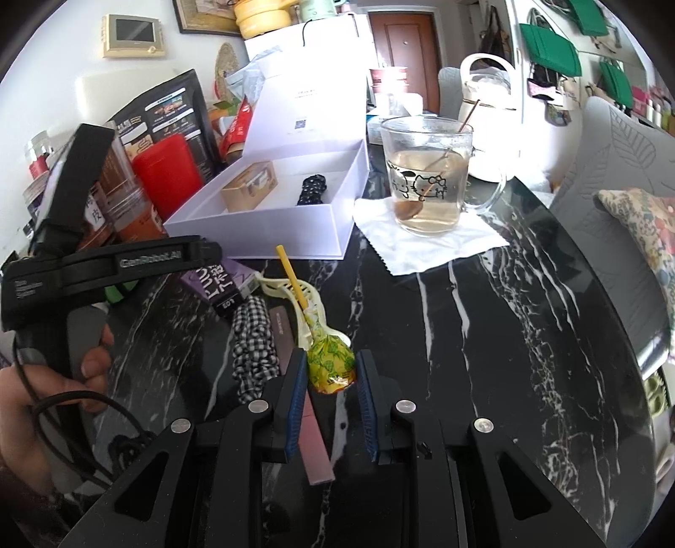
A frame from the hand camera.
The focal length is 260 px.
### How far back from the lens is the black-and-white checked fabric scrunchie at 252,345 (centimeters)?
The distance between the camera and the black-and-white checked fabric scrunchie at 252,345 comes out to 15.9 centimetres.

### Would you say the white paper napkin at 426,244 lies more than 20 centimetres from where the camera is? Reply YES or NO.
YES

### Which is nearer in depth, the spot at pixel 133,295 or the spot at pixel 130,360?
Depth-wise, of the spot at pixel 133,295 and the spot at pixel 130,360, the nearer is the spot at pixel 130,360.

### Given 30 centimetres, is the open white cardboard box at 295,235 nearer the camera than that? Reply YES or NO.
YES

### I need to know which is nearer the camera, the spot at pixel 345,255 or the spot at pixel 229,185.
Of the two, the spot at pixel 345,255 and the spot at pixel 229,185, the one nearest the camera is the spot at pixel 345,255.

